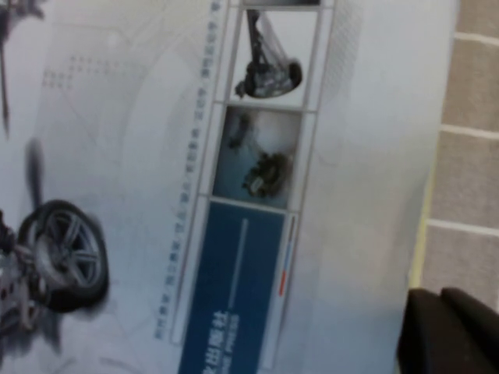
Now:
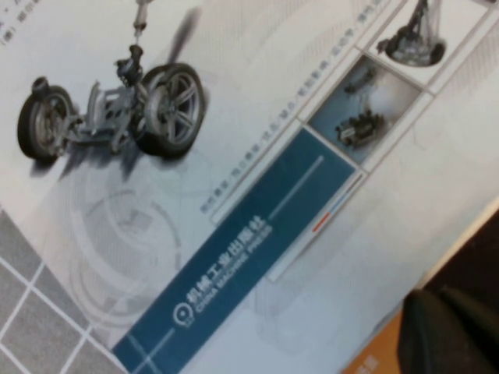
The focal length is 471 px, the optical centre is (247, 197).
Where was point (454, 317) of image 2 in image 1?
on the gripper
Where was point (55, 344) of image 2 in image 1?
out of view
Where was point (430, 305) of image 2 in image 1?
on the gripper
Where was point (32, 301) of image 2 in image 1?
out of view
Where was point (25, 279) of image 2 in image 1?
out of view
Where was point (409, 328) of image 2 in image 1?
on the gripper
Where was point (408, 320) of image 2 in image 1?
on the gripper
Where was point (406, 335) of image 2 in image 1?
on the gripper
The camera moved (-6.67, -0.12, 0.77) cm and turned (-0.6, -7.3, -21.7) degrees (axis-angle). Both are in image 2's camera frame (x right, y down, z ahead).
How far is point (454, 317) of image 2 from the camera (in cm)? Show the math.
Same point in image 1: it moves with the camera, so can't triangulate
Estimated depth ≈ 9.9 cm
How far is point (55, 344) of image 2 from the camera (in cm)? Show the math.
Same point in image 1: out of view, so can't triangulate
Estimated depth ≈ 27.0 cm
